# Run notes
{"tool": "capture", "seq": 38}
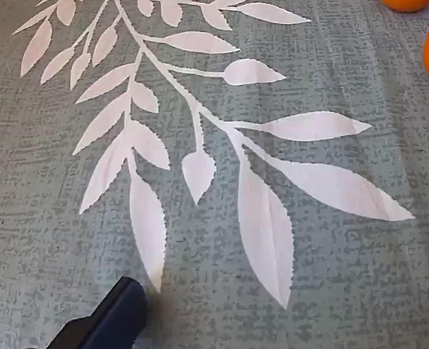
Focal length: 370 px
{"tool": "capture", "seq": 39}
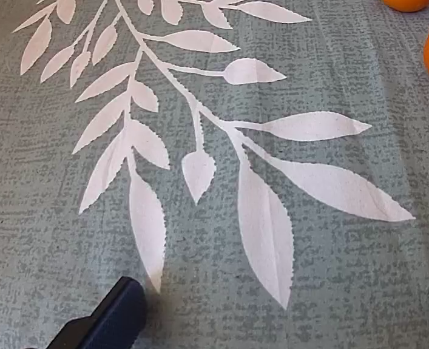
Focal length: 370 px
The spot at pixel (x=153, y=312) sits one hundred sixteen millimetres from the camera.
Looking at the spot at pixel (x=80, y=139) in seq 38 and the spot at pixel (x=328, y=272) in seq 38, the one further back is the spot at pixel (x=80, y=139) in seq 38.
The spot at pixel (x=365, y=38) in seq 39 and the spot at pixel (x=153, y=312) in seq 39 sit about one hundred fifty-eight millimetres from each other.
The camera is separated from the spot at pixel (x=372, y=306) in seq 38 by one hundred millimetres.
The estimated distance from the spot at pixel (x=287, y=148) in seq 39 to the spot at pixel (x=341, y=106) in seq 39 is thirty-one millimetres.
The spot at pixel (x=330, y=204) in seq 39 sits one hundred twenty-four millimetres from the camera.
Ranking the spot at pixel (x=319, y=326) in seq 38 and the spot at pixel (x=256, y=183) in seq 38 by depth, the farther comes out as the spot at pixel (x=256, y=183) in seq 38.
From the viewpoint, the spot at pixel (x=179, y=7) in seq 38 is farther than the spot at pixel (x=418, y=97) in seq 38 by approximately seventy-five millimetres.
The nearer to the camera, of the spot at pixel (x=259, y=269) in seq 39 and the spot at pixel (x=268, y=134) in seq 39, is the spot at pixel (x=259, y=269) in seq 39.
